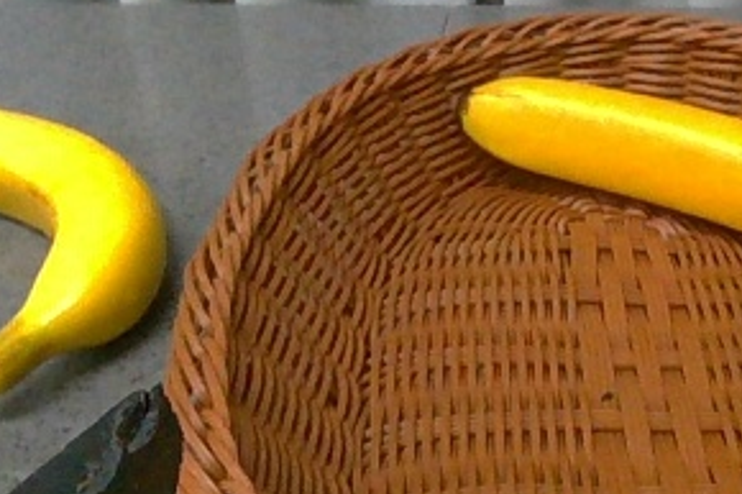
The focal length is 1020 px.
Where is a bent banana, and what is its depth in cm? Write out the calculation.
Location: (735, 172)
Opposite edges: (687, 211), (722, 115)
Apparent span = sqrt((722 - 687)^2 + (211 - 115)^2) = 102 px
True span ≈ 3.8 cm
Depth = focal length * true span / apparent span = 1020 * 3.8 / 102 = 38.0 cm
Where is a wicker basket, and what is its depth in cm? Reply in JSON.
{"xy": [495, 408], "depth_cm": 31.1}
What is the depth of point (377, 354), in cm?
33.0
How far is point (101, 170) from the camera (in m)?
0.387
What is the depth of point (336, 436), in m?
0.291
